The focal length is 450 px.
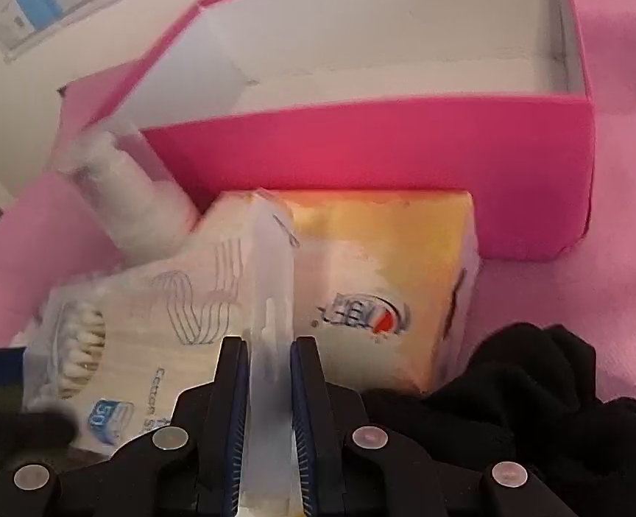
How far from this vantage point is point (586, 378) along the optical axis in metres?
0.13

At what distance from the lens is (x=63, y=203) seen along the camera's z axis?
0.41 meters

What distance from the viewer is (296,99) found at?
0.35 metres

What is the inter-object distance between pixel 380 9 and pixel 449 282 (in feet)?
0.75

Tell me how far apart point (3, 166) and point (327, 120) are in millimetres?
1278

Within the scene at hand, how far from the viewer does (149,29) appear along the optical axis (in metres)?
0.44

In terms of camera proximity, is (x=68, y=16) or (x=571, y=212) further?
(x=68, y=16)

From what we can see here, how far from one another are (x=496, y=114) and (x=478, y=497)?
4.60 inches

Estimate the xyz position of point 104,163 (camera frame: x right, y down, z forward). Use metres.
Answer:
(-0.094, -0.042, 0.182)

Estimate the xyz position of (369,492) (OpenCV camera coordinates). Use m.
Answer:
(0.010, 0.040, 0.071)

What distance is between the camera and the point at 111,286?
184mm

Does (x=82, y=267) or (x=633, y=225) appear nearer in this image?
(x=633, y=225)

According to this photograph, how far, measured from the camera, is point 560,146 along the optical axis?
138 millimetres

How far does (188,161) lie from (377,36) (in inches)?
7.27

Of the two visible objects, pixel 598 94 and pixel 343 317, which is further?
pixel 598 94

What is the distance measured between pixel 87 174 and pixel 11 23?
601mm

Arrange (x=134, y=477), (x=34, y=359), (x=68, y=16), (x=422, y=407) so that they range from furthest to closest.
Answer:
(x=68, y=16)
(x=34, y=359)
(x=422, y=407)
(x=134, y=477)

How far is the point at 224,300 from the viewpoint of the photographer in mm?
160

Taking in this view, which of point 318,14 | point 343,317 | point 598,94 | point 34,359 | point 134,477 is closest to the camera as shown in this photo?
point 134,477

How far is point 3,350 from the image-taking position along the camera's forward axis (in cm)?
17.1

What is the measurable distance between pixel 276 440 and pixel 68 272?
279mm

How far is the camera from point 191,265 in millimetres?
177

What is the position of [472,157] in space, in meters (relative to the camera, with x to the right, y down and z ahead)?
(0.057, -0.036, 0.158)
